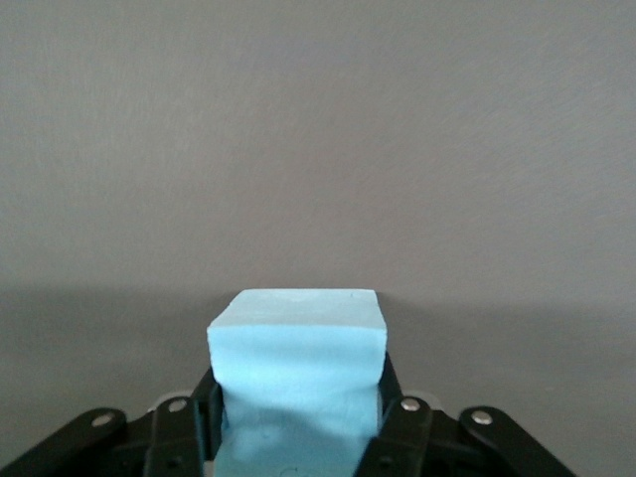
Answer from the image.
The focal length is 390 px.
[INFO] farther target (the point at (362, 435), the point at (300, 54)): The point at (300, 54)
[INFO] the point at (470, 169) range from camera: 196 millimeters
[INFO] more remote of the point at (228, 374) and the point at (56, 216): The point at (56, 216)
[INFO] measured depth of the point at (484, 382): 203 millimeters
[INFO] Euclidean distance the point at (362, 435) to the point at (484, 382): 100 millimeters
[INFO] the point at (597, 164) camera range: 195 millimeters
